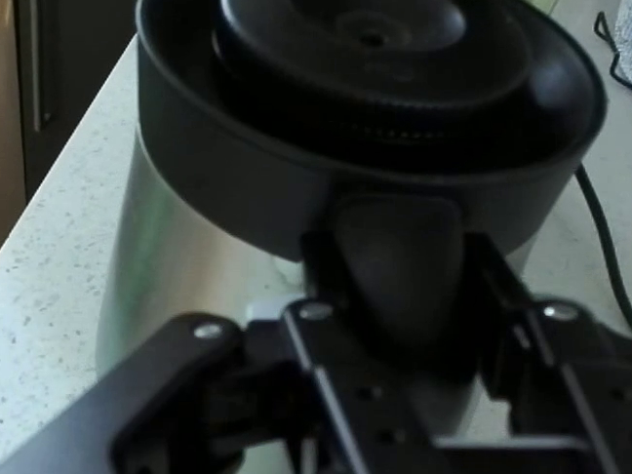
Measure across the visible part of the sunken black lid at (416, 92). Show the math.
Physical span ≈ 11.5 cm
Opposite edges: (140, 103), (601, 86)
Apparent span = sqrt((601 - 140)^2 + (103 - 86)^2) = 461 px
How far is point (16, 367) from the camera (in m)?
0.346
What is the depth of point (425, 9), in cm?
18.7
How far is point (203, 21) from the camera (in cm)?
18.6
